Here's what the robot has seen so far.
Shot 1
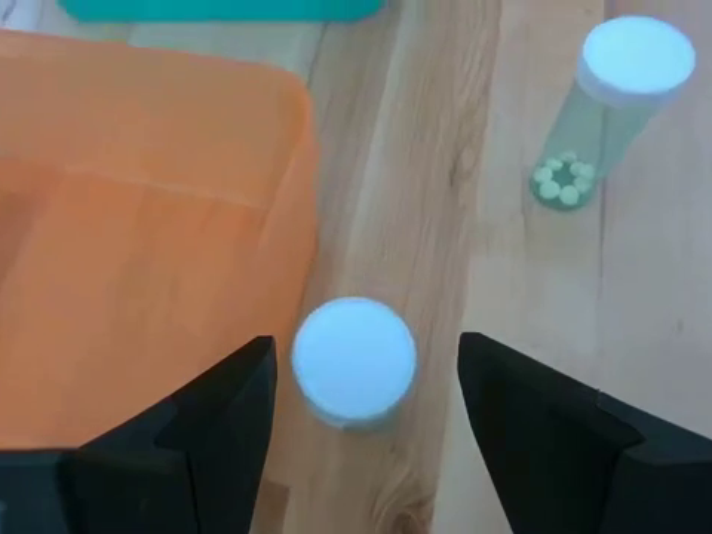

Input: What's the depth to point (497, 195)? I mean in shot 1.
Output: About 7.3 in.
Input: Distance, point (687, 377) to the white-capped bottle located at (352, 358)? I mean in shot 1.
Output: About 4.7 in.
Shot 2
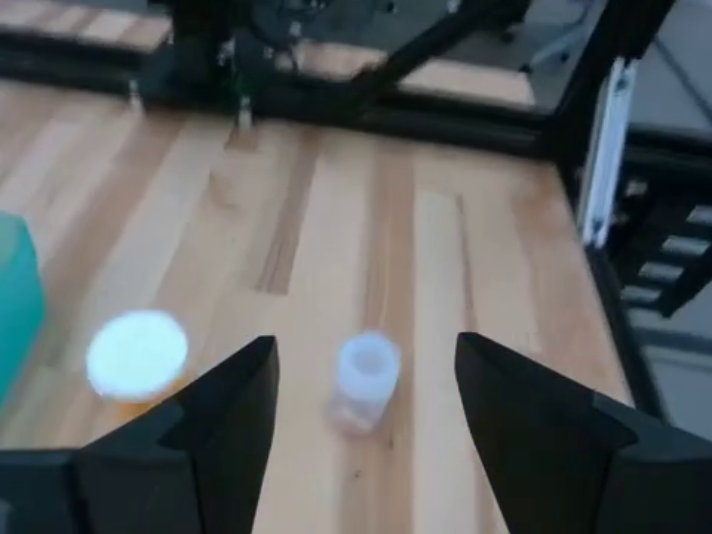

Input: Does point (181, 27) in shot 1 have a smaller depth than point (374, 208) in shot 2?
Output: Yes.
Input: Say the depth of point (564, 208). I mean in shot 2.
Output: About 17.8 in.
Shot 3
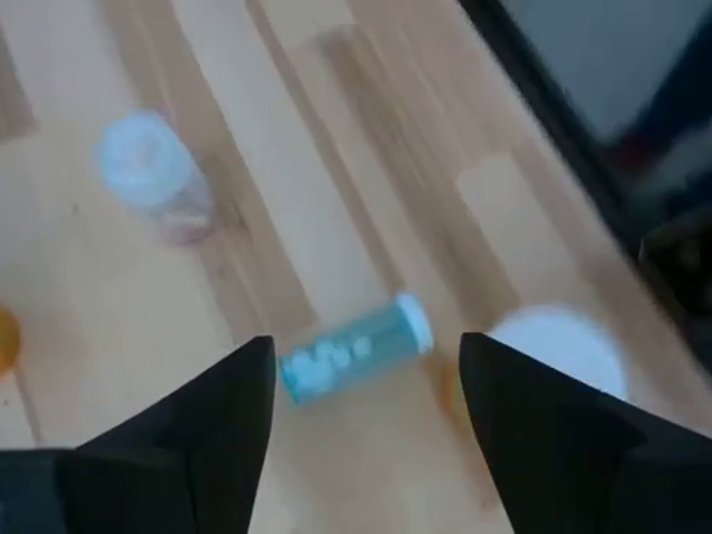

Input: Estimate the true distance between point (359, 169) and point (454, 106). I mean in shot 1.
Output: About 1.9 in.
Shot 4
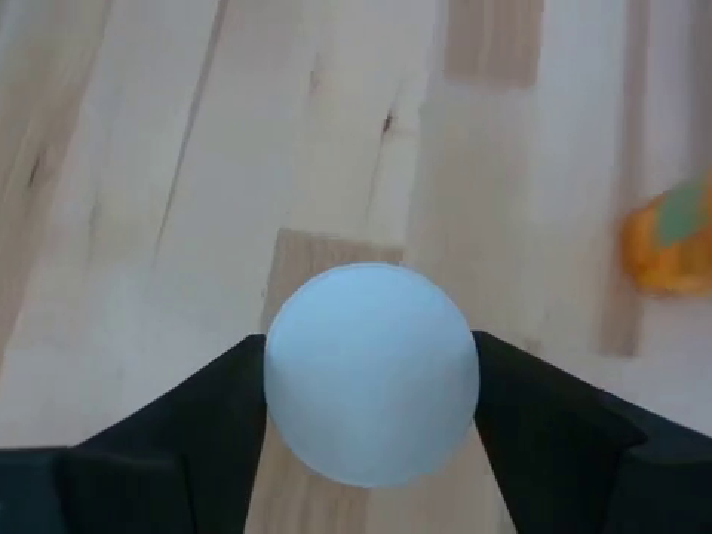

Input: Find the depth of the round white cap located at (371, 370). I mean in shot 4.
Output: About 3.8 in.
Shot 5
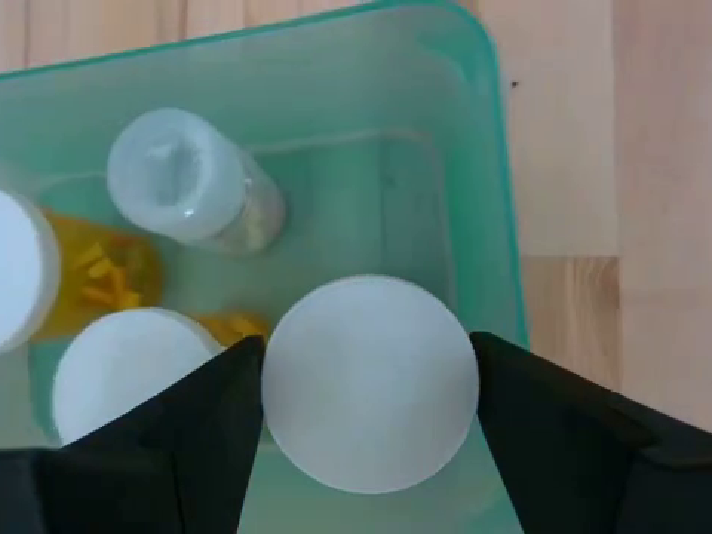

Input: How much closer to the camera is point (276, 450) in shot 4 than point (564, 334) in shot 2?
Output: 7.3 in.
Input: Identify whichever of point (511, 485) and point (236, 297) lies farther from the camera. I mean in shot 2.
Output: Point (236, 297).
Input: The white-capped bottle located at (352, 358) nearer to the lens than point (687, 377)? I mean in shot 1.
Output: Yes.
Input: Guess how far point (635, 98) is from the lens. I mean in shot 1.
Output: About 5.1 in.
